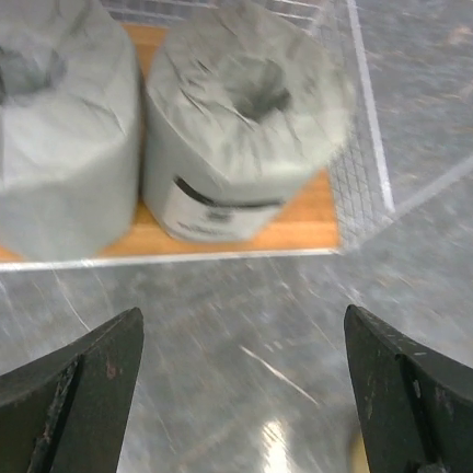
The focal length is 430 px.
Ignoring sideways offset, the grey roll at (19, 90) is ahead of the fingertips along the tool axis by 0.105 m.
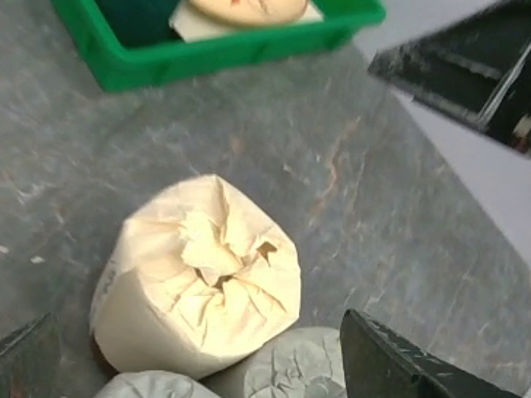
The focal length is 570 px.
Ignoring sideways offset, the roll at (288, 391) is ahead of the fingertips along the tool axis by 0.067 m.
